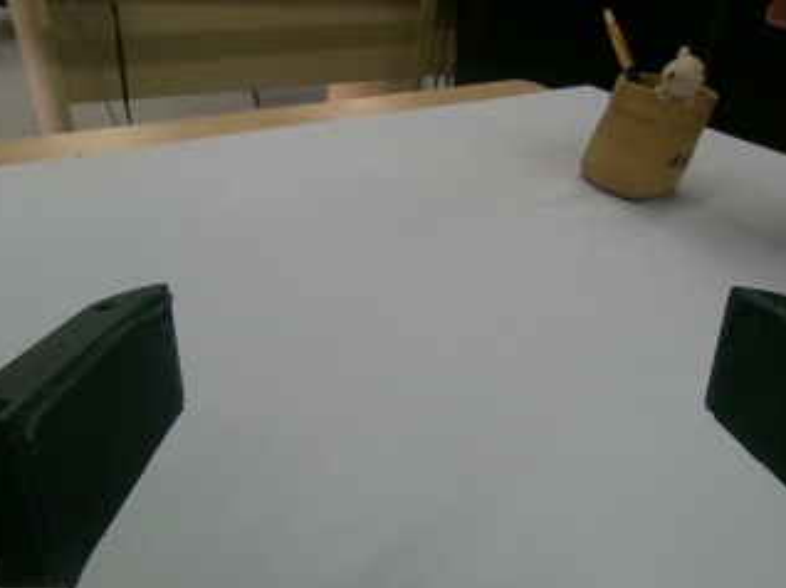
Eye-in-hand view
Quick one: is the cup under 160 millimetres wide? Answer yes or no.
yes
If I'm looking through this camera, how far away is the cup? Reply in plain English.
Looks like 388 millimetres.
